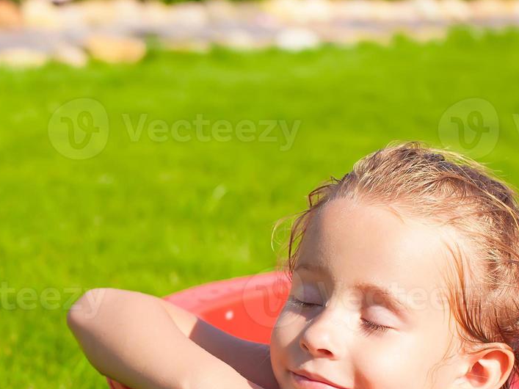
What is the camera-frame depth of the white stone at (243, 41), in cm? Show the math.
Opposite edges: (218, 42), (268, 42)
Actual span across the view ≈ 39.8 cm
Span in the image = 268 − 218 = 50 px
Focal length ≈ 1040 px
Depth = focal length × actual span ÷ span in the image = 1040 × 39.8 ÷ 50 = 827.8 cm
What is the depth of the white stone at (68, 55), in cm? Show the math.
Opposite edges: (52, 50), (88, 60)
Actual span across the view ≈ 24.6 cm
Span in the image = √((88 − 52)² + (60 − 50)²) = 37 px
Depth = focal length × actual span ÷ span in the image = 1040 × 24.6 ÷ 37 = 691.5 cm
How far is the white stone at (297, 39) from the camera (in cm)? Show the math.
Opposite edges: (274, 40), (321, 40)
Actual span across the view ≈ 38.4 cm
Span in the image = 321 − 274 = 47 px
Depth = focal length × actual span ÷ span in the image = 1040 × 38.4 ÷ 47 = 849.7 cm
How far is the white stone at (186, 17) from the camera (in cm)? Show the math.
Opposite edges: (169, 12), (208, 17)
Actual span across the view ≈ 34.1 cm
Span in the image = √((208 − 169)² + (17 − 12)²) = 39 px
Depth = focal length × actual span ÷ span in the image = 1040 × 34.1 ÷ 39 = 909.3 cm
